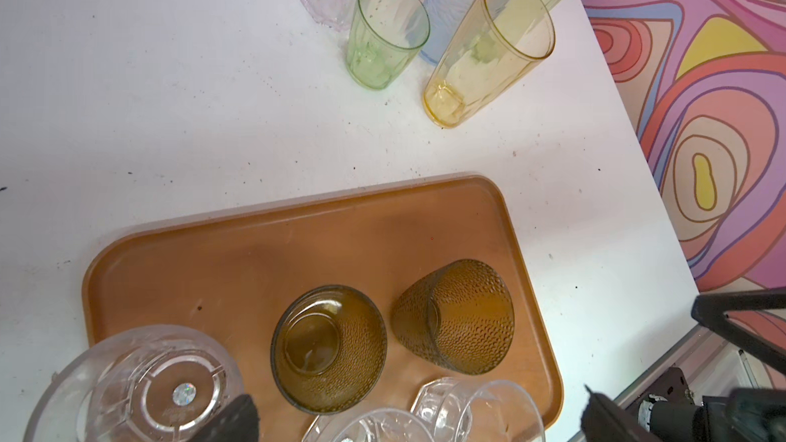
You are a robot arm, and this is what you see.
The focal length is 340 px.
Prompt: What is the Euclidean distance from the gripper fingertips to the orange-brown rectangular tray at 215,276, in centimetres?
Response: 23.3 cm

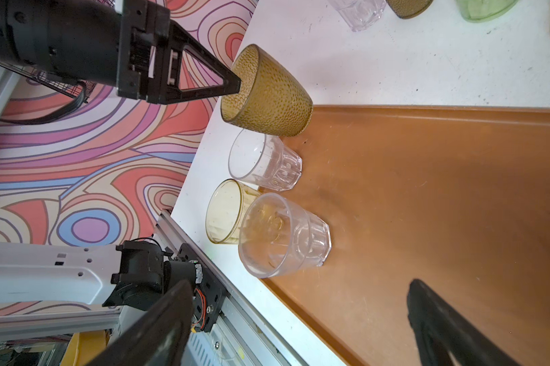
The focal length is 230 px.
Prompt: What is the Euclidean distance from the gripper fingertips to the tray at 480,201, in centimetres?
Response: 20.5 cm

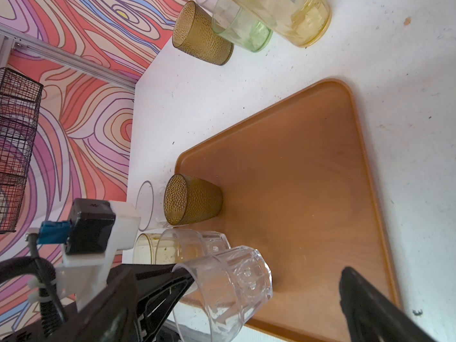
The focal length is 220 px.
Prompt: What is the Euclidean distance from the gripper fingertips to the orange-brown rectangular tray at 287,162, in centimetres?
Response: 21.1 cm

